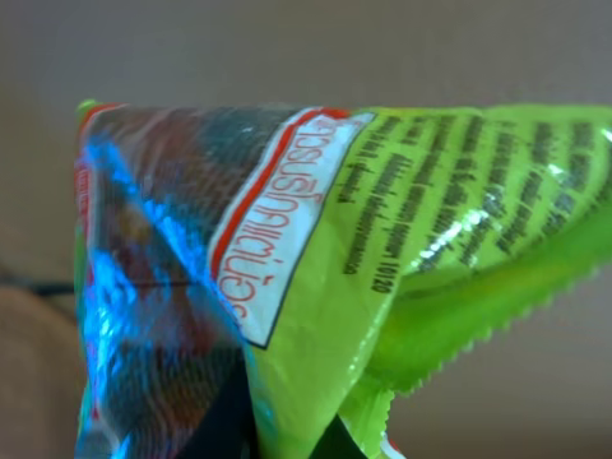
<question>What distance is the point at <222, 408> from the camera at?
A. 6.7 cm B. 3.1 cm</question>
<answer>A</answer>
<question>what is distance of the point at <64, 315> to the camera
A. 31.3 cm B. 9.4 cm C. 17.1 cm D. 57.3 cm</question>
<answer>A</answer>
<question>camera to the point at <13, 431> longer than camera to the point at <4, 153>?
A. No B. Yes</question>
<answer>B</answer>
<question>What is the depth value of the point at <552, 408>?
A. 41.2 cm B. 116.7 cm C. 58.3 cm D. 82.5 cm</question>
<answer>A</answer>
<question>Is the point at <60, 357> nearer to the camera than the point at <485, 375>, or the other way round?
A. the point at <485, 375> B. the point at <60, 357></question>
<answer>B</answer>
